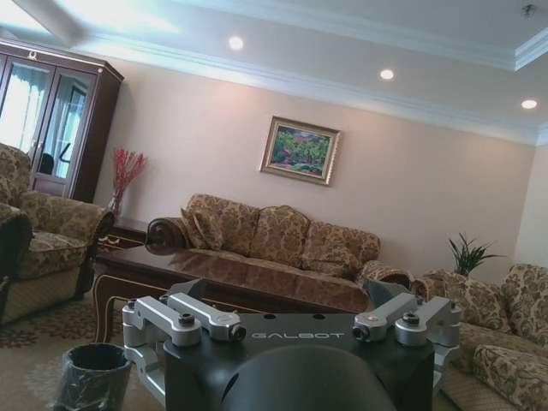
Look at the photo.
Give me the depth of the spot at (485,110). 3610 millimeters.
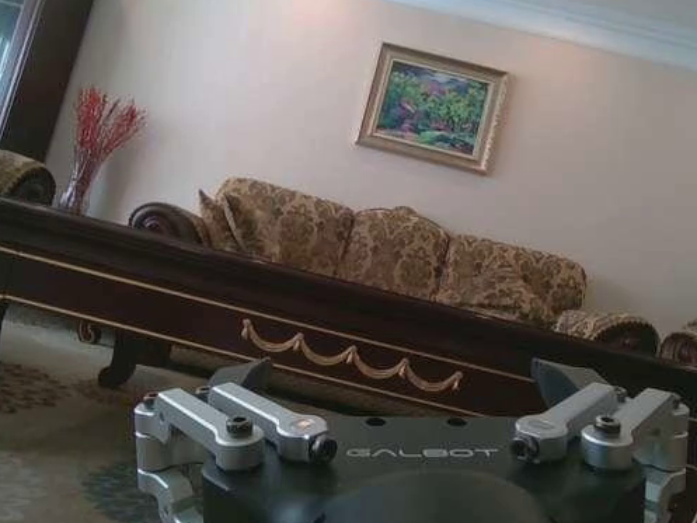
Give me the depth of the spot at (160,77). 3342 millimeters.
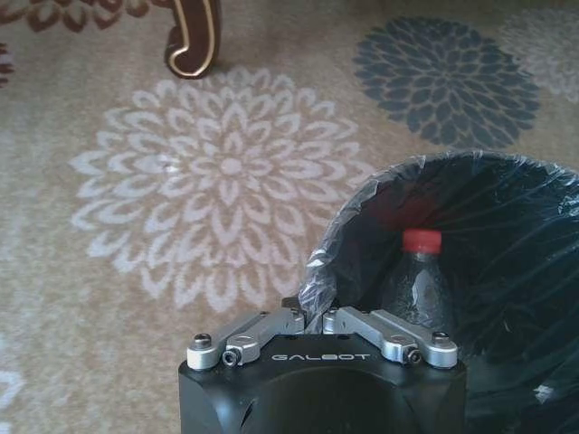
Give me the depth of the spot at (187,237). 488 millimeters.
